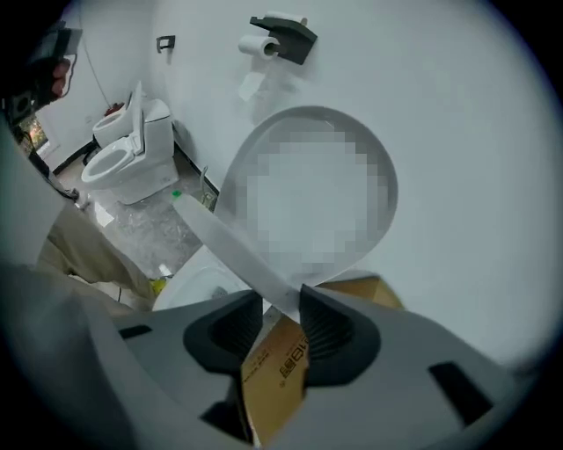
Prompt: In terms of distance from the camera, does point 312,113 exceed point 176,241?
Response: No

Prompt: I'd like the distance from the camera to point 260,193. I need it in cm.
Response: Point 260,193 sits 32.2 cm from the camera.

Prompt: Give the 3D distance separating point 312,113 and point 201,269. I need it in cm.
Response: The Euclidean distance from point 312,113 to point 201,269 measures 59.8 cm.

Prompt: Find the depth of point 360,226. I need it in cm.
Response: From the lens, point 360,226 is about 23.8 cm away.

